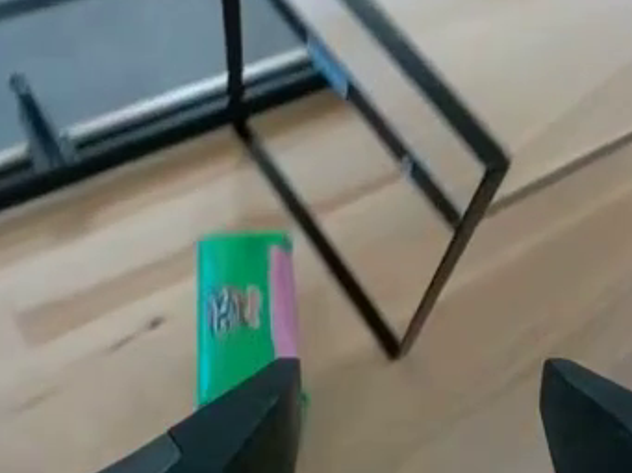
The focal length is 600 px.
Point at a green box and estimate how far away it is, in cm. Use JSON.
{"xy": [243, 318], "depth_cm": 21.8}
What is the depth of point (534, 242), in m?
0.410
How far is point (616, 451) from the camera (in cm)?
8.0
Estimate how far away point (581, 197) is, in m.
0.433
